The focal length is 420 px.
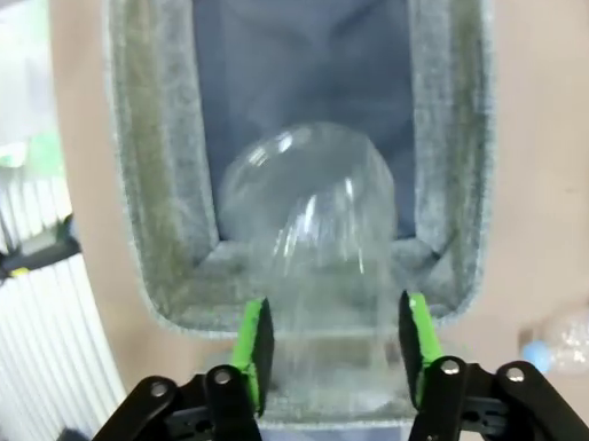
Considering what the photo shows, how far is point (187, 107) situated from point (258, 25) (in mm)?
80

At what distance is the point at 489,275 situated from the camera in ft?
1.059

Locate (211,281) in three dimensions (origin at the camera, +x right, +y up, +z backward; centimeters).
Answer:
(-6.6, -4.8, -32.9)

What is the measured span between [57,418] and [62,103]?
622 mm

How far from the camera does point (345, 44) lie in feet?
0.910

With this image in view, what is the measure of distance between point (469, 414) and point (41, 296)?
63.4 centimetres

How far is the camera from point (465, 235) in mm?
255

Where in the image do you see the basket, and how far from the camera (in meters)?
(133,158), 0.255 meters

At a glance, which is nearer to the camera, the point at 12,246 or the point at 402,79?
the point at 402,79

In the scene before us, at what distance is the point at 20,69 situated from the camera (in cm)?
40.3

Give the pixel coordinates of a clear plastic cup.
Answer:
[308,227]

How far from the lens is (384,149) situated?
29.6cm

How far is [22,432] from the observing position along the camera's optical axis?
673 millimetres

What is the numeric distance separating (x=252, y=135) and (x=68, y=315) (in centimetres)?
45.1

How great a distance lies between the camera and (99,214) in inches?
13.43

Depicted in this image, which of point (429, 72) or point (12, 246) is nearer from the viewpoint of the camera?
point (429, 72)

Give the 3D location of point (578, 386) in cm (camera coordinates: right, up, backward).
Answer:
(29.8, -17.9, -34.8)

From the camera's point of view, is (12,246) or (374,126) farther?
(12,246)

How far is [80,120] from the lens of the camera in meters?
0.318
